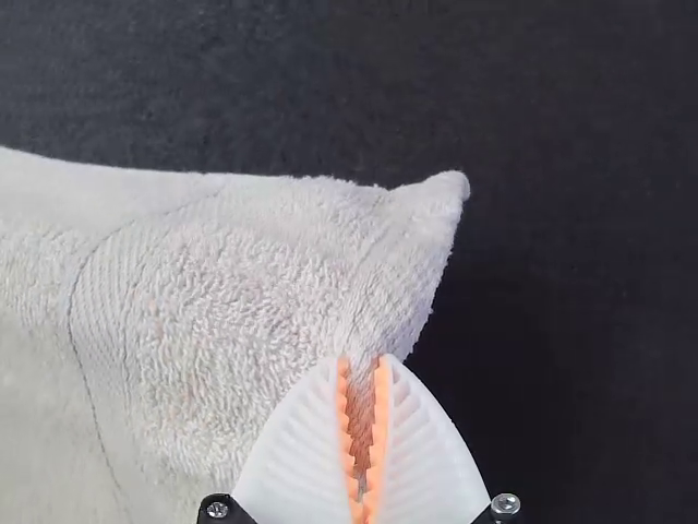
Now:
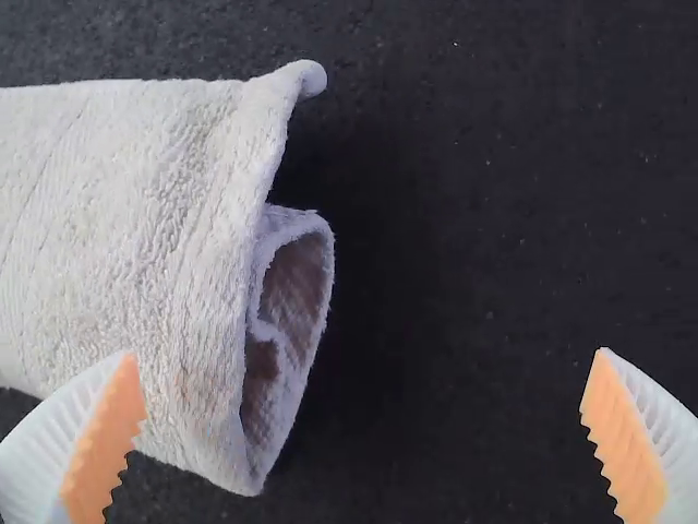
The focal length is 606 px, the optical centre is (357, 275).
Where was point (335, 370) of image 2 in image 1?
out of view
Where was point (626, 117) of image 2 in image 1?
out of view
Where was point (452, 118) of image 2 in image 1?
out of view
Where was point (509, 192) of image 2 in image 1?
out of view
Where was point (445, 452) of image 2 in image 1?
out of view
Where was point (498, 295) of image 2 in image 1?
out of view
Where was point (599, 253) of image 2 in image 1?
out of view
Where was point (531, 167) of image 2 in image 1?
out of view
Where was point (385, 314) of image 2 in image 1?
out of view
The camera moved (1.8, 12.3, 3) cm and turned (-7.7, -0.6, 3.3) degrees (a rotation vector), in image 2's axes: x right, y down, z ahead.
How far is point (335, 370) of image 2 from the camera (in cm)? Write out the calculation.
Same point in image 1: out of view, so can't triangulate
Estimated depth: about 16.0 cm
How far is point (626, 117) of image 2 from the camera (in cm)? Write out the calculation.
Same point in image 1: out of view, so can't triangulate
Estimated depth: about 15.0 cm
